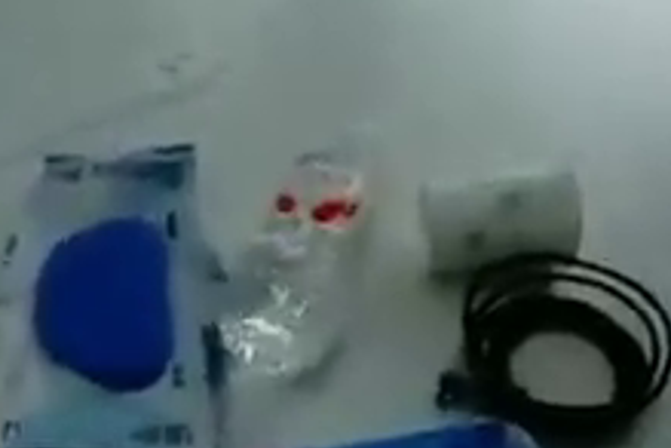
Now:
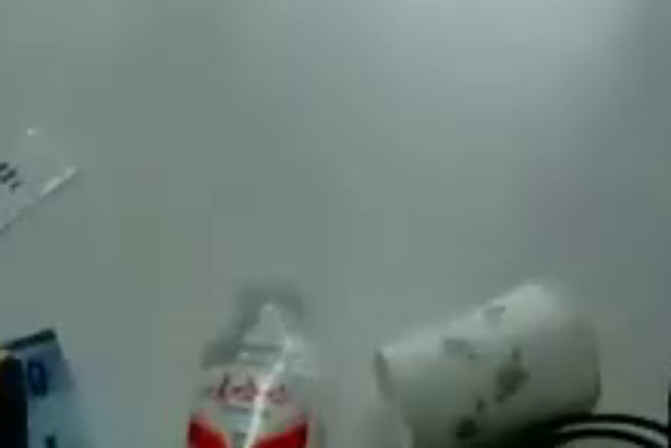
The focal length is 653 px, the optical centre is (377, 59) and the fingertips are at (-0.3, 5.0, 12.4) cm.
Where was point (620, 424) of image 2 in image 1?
[601, 276]
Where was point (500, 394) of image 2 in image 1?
[502, 212]
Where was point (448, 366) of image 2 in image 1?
[470, 195]
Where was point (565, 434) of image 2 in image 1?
[554, 274]
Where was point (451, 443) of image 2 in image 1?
[463, 254]
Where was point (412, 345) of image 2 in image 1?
[449, 183]
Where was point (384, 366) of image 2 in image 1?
[425, 194]
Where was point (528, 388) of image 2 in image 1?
[523, 211]
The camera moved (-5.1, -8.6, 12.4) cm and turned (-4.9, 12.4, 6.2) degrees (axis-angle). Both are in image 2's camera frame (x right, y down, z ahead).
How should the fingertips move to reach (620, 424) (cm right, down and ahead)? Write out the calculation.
In image 1: (601, 276)
Lens distortion: too large to triangulate
Depth by eye ≈ 26.9 cm
Right of the camera ≈ 12.0 cm
Down from the camera ≈ 17.9 cm
Offset = (right, down, depth) − fingertips = (12.0, 17.9, 26.9) − (-0.3, 5.0, 12.4) = (12.3, 12.9, 14.5) cm
Would closing now pinch that exact spot? no
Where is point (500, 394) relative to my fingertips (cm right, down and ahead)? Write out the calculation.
In image 1: (502, 212)
Lens distortion: too large to triangulate
Depth by eye ≈ 23.9 cm
Right of the camera ≈ 5.0 cm
Down from the camera ≈ 13.7 cm
Offset = (right, down, depth) − fingertips = (5.0, 13.7, 23.9) − (-0.3, 5.0, 12.4) = (5.3, 8.7, 11.5) cm
Would closing now pinch that exact spot? no
